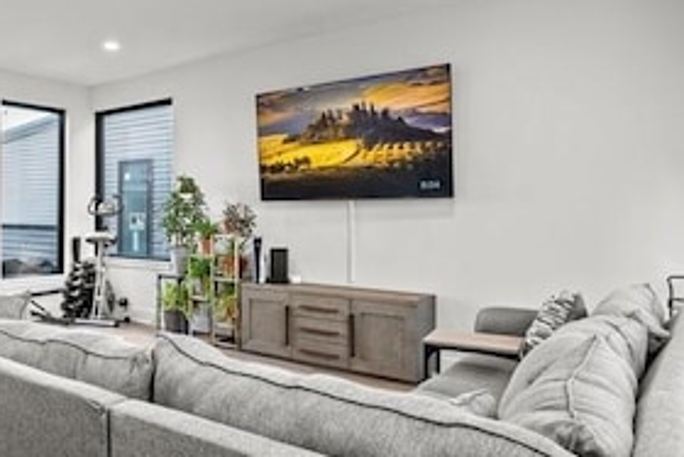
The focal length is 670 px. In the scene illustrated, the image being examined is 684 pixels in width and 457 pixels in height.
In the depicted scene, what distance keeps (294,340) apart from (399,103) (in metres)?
1.93

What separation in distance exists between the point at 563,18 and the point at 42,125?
16.3 feet

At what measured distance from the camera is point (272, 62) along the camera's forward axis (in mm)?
5693

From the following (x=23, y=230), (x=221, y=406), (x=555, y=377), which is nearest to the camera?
(x=221, y=406)

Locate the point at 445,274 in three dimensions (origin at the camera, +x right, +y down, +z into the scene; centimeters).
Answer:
(66, 32, 498)

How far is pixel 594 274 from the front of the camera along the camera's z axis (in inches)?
178

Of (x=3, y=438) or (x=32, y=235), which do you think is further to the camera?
(x=32, y=235)

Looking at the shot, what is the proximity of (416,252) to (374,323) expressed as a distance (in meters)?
0.61

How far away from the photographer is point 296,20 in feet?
16.6

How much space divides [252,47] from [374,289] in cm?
233

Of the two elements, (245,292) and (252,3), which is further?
(245,292)

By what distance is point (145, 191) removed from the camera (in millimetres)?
6682

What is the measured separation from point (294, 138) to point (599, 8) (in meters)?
2.24

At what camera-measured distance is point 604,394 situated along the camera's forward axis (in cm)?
147

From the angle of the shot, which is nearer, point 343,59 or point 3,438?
point 3,438

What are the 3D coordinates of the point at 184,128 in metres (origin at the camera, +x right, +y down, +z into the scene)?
(-1.54, -0.97, 6.22)

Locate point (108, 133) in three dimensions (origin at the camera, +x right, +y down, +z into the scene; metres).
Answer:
(-2.59, -1.05, 6.95)

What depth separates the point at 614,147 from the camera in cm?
445

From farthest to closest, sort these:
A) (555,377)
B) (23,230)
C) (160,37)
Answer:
1. (23,230)
2. (160,37)
3. (555,377)

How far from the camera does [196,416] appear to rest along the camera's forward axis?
4.44 ft

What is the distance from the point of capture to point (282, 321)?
526 centimetres

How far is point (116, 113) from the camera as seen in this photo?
6.84 meters

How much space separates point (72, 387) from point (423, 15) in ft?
13.8
